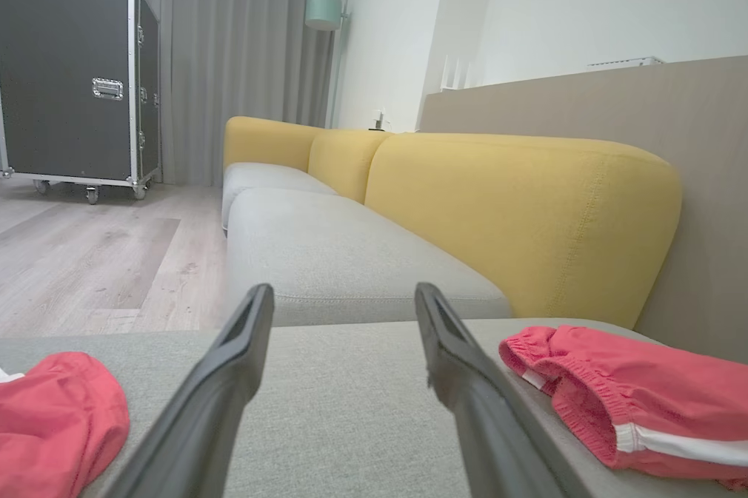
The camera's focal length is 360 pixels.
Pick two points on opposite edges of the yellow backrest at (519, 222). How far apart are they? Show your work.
True size ≈ 42.1 cm
Opposite edges: (511, 306), (529, 136)
Apparent size = sqrt((529 - 511)^2 + (306 - 136)^2) = 171 px
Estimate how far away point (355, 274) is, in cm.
69.2
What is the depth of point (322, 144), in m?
2.422
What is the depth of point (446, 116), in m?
1.677
